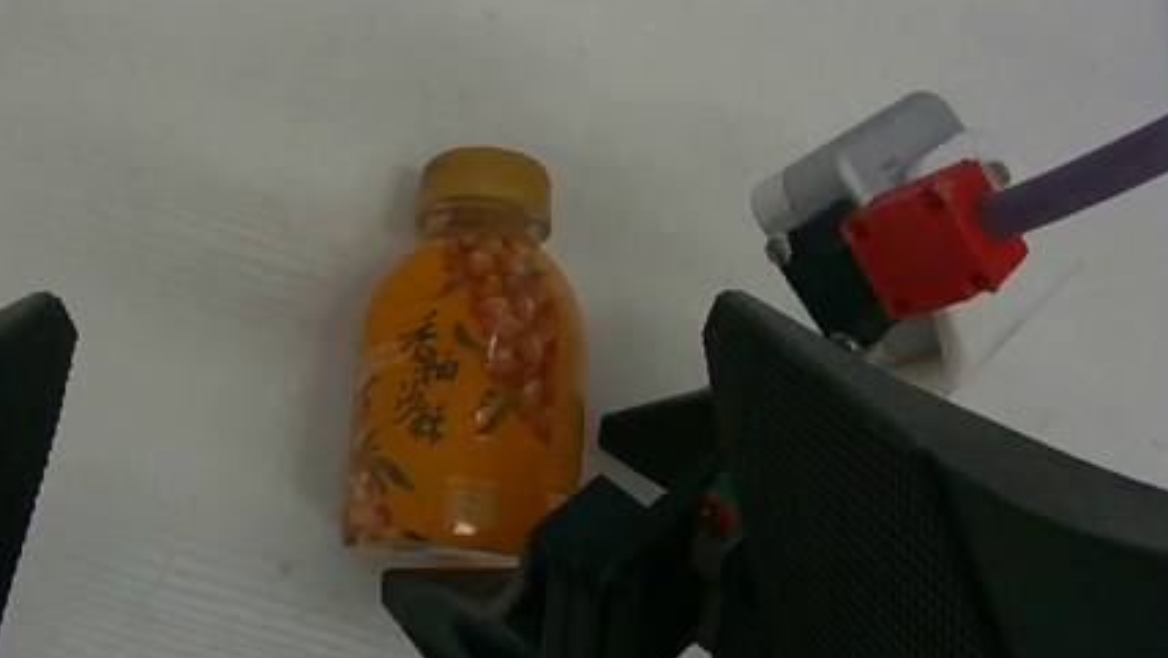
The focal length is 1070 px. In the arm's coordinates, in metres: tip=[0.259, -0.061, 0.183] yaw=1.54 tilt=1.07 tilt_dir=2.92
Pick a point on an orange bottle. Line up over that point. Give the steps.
Orange bottle: pixel (465, 454)
Going straight down, the gripper lands at: (202, 389)
Error right in the image ≈ 0.062 m
Error up in the image ≈ -0.017 m
Image right, in the arm's axes = (cos(yaw), sin(yaw)) = (cos(1.54), sin(1.54)) = (0.031, 1.000)
Image up, in the arm's axes = (-sin(yaw), cos(yaw)) = (-1.000, 0.031)
Move = error right × image right + error up × image up = 0.062 × (0.031, 1.000) + (-0.017) × (-1.000, 0.031) = (0.019, 0.061) m
Target = tip + move = (0.259, -0.061) + (0.019, 0.061) = (0.278, 0.000) m
Length of the move = √(0.019² + 0.061²) = 0.064 m
Lined up to begin with (within 0.02 m)? 0.064 ≥ 0.02, so no
